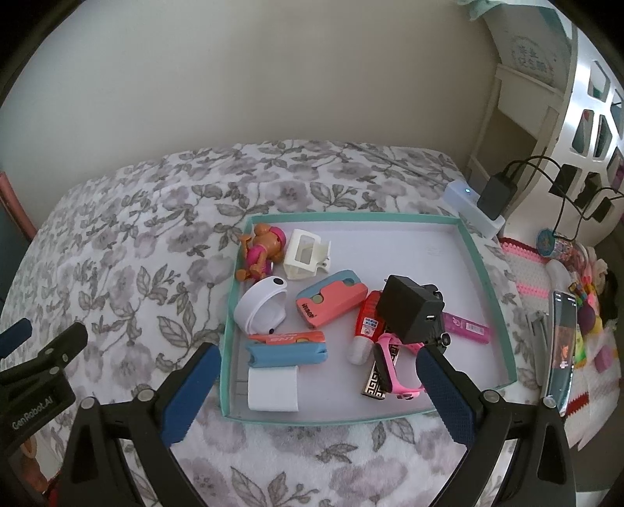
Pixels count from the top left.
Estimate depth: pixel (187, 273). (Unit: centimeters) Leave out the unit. 27.4
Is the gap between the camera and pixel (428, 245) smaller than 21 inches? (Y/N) Y.
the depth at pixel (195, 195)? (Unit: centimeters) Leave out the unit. 34.9
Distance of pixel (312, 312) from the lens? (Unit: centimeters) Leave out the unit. 22.0
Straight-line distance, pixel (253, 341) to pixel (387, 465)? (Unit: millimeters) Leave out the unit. 169
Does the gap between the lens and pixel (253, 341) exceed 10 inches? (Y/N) N.
